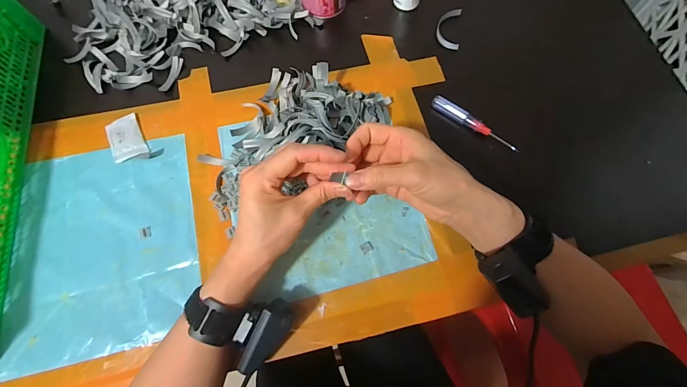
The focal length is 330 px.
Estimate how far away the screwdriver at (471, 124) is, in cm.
42.4
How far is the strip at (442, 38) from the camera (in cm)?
47.3
